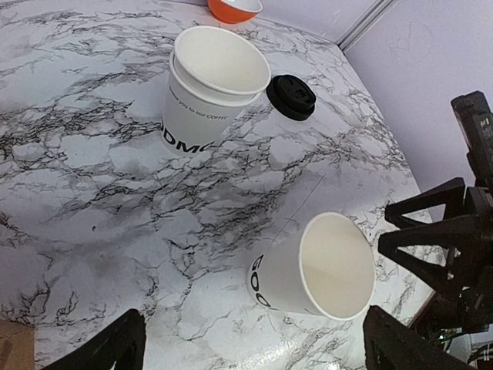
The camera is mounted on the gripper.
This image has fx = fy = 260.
Q1. Suppose a depth-based mist overlay is applied to the picture. Which of the black lid or the top cup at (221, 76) would be hidden more by the mist?
A1. the black lid

Q2. Suppose the top cup and the black lid were aligned directly in front of the lens, one behind the other. Which would be hidden, the top cup or the black lid?
A2. the black lid

